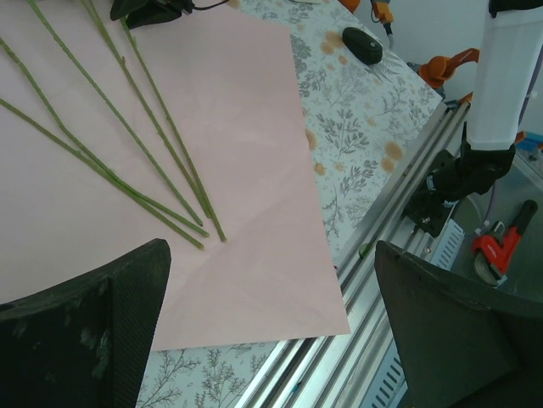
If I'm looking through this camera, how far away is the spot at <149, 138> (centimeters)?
43.1cm
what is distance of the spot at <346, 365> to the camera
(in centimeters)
40.7cm
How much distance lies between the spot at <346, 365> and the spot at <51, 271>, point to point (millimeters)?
350mm
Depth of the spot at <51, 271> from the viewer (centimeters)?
33.2cm
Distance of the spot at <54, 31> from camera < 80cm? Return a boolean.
true
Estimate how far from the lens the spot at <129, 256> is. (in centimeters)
12.0cm
